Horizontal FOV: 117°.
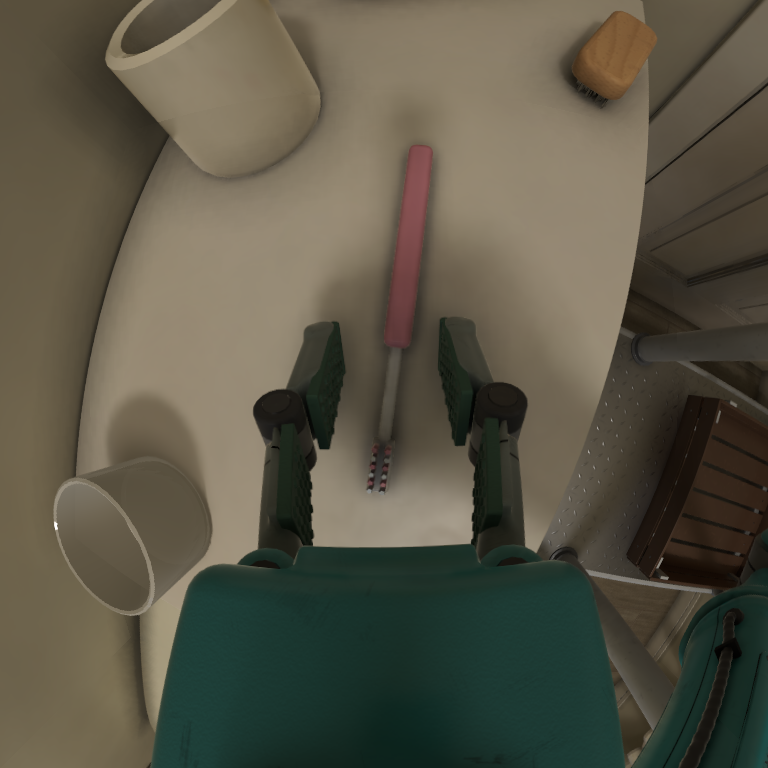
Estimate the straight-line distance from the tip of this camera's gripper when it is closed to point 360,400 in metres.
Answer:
0.052

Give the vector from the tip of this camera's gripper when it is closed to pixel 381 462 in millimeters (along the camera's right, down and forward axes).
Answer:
(-4, 45, 44)

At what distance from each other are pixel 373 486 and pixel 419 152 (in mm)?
170

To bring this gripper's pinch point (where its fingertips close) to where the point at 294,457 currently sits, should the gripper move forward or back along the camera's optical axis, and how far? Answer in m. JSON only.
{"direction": "back", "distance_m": 0.044}

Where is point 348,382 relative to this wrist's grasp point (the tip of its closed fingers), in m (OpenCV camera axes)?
(-0.020, 0.006, 0.048)

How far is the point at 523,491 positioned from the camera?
0.179m

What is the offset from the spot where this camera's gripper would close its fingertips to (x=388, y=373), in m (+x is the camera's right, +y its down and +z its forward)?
(0.000, 0.001, 0.042)

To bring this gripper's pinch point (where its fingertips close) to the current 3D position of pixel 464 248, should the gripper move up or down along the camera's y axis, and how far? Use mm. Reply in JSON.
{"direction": "up", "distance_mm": 61}

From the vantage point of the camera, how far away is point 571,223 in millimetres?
170

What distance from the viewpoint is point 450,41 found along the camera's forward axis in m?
0.169

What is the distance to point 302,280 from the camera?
18.4 centimetres

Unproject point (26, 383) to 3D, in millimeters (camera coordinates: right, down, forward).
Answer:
(-212, 0, 150)

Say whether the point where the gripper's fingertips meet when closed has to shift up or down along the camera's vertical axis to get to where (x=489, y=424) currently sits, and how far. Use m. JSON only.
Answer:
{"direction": "down", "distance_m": 0.017}

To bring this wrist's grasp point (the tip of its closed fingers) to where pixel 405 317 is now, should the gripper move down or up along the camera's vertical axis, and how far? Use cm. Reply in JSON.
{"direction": "up", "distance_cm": 2.4}

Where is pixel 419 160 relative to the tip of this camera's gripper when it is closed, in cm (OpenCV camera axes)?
(1.6, -10.7, 3.1)

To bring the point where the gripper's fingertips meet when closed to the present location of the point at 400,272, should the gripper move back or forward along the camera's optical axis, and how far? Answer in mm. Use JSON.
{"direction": "forward", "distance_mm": 35}

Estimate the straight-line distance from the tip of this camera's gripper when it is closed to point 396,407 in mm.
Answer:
50

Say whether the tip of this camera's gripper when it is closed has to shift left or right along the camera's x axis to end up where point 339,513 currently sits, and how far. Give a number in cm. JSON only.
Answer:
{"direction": "left", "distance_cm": 2.6}
